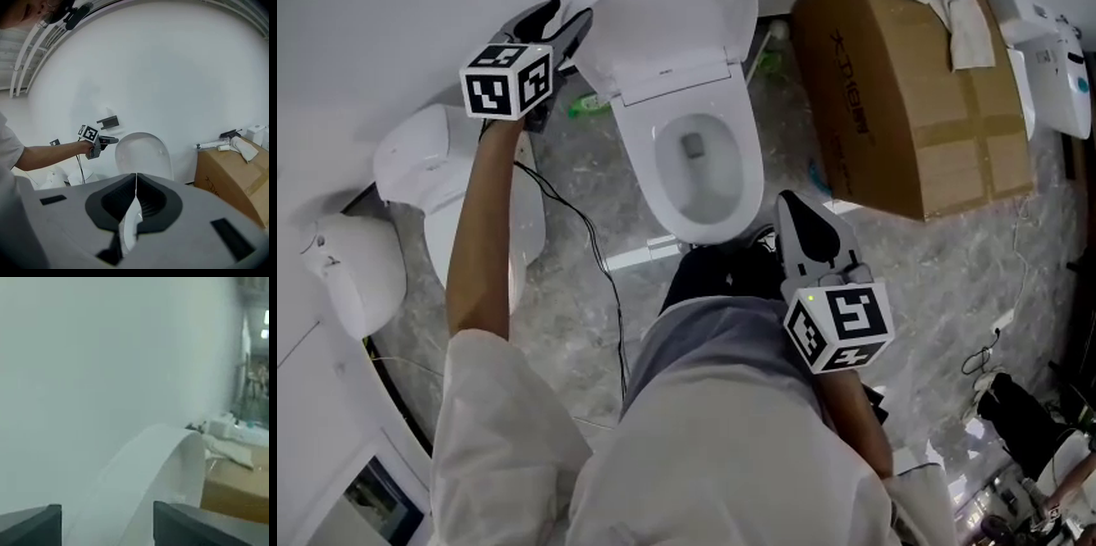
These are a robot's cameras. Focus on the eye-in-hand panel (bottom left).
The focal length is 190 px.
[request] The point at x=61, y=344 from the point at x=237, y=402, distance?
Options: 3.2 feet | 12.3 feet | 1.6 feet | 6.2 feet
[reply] 12.3 feet
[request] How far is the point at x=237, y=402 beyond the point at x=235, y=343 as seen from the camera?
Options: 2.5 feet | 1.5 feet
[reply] 2.5 feet
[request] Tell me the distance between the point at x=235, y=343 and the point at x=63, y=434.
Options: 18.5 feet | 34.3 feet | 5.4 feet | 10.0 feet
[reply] 10.0 feet
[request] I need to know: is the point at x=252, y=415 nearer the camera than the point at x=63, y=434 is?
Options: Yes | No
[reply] No
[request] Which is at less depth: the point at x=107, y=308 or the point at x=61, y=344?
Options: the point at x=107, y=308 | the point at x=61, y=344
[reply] the point at x=61, y=344
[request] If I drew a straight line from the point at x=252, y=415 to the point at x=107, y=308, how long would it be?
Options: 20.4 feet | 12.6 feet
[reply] 12.6 feet
